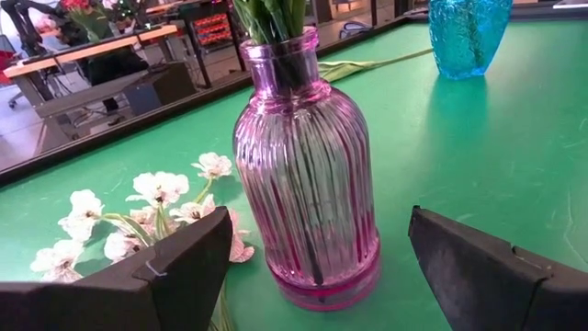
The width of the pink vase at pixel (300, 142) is 2 inches.
